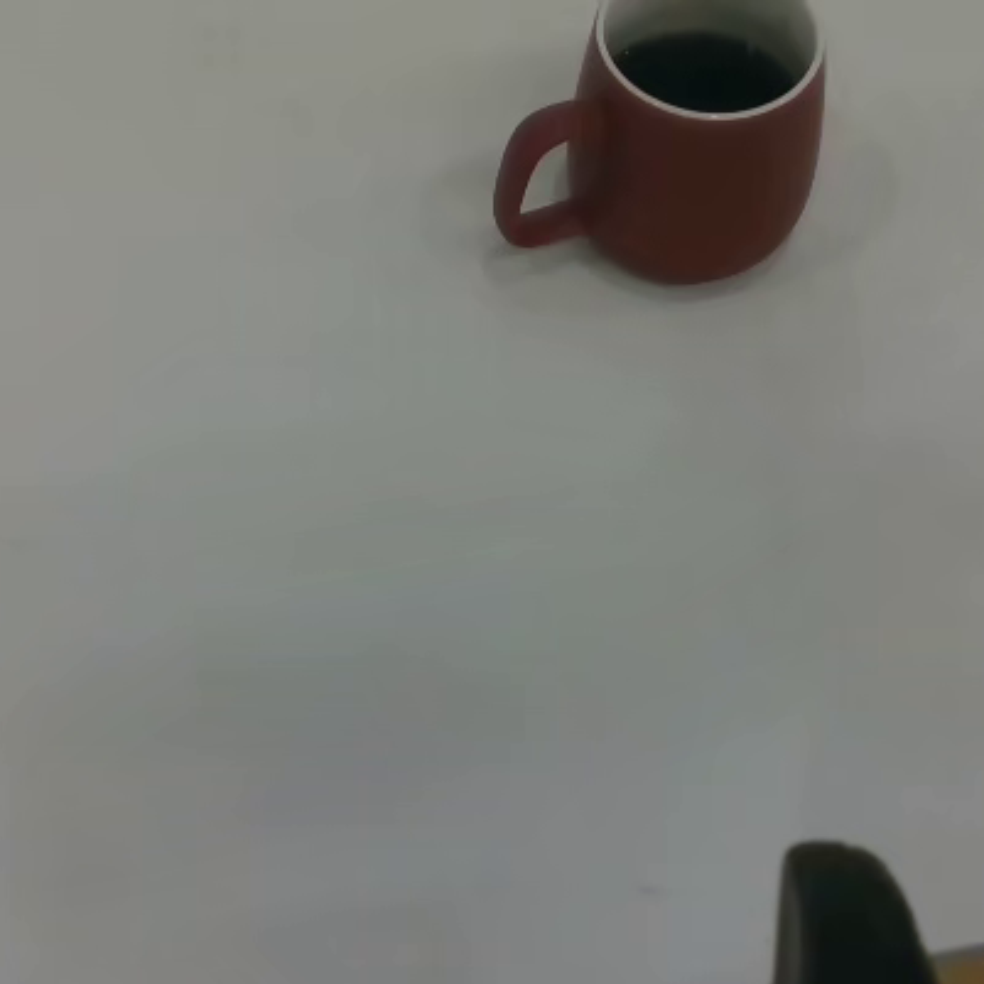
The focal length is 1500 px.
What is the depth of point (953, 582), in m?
0.53
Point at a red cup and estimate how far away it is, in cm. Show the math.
Location: (683, 195)
Edges: (511, 141), (818, 141)
Size in the image = 818 - 511 = 307 px
Actual size ≈ 10.8 cm
Distance = focal length * actual size / size in the image = 1500 * 10.8 / 307 = 52.8 cm
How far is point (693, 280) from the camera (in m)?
0.57
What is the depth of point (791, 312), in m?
0.57
